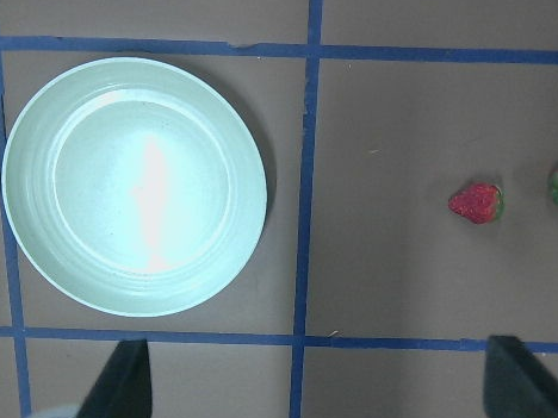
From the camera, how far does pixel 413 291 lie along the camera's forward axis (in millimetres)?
459

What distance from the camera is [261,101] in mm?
422

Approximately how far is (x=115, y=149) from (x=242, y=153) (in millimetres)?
98

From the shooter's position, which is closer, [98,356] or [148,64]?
[148,64]

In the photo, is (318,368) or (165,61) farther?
(318,368)

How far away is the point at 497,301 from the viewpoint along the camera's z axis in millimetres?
461

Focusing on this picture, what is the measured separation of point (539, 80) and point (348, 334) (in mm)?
248

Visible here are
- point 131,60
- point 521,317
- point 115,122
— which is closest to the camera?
point 131,60

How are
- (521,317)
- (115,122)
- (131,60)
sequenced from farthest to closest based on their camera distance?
(521,317) > (115,122) > (131,60)

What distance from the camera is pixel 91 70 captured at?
39.6 cm

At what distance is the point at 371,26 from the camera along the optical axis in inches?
16.10

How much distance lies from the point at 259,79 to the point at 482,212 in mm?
193

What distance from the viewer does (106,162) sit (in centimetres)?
42.7

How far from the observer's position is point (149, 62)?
0.39 meters

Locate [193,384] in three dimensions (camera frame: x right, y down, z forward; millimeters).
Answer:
(-74, 152, 480)

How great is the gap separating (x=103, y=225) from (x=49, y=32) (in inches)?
5.86

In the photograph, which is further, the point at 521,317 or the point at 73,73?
the point at 521,317

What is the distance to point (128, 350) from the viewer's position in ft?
0.44

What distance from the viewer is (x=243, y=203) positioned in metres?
0.43

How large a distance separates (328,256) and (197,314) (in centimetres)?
12.0

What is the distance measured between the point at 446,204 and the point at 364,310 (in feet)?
0.36

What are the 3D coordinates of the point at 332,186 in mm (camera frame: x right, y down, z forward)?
(42, -18, 438)

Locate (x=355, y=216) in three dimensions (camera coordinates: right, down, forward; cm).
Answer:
(6.1, 0.6, 44.4)
